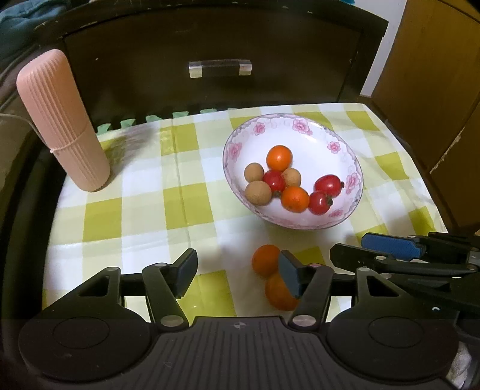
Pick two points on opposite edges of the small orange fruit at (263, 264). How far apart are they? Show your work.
Physical size ~ 3.2 cm
Opposite edges: (262, 276), (267, 244)
Size in the image = sqrt((267 - 262)**2 + (276 - 244)**2) = 32 px
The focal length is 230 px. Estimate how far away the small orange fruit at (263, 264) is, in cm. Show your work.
Distance from the camera = focal length * physical size / size in the image = 230 * 3.2 / 32 = 23.0 cm
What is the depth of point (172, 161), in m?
0.294
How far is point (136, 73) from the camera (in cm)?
26.5
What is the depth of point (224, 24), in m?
0.231
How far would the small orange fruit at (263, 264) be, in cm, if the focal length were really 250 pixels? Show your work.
Distance from the camera = focal length * physical size / size in the image = 250 * 3.2 / 32 = 25.0 cm
